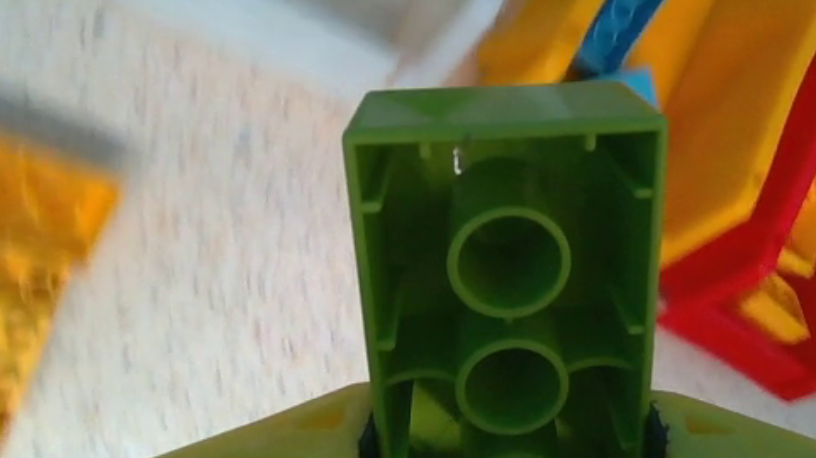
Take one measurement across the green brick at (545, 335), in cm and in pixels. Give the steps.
Actual size ≈ 3.3 cm
Edges: (367, 335), (652, 335)
Size in pixels = 652 − 367 = 285 px
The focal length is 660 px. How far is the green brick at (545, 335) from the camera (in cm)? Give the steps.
Distance = focal length × actual size / size in pixels = 660 × 3.3 / 285 = 7.6 cm
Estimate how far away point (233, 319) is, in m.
0.265
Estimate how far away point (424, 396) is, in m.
0.089
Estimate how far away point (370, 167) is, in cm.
7.6
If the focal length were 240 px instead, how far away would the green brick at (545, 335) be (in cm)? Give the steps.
Distance = focal length × actual size / size in pixels = 240 × 3.3 / 285 = 2.8 cm
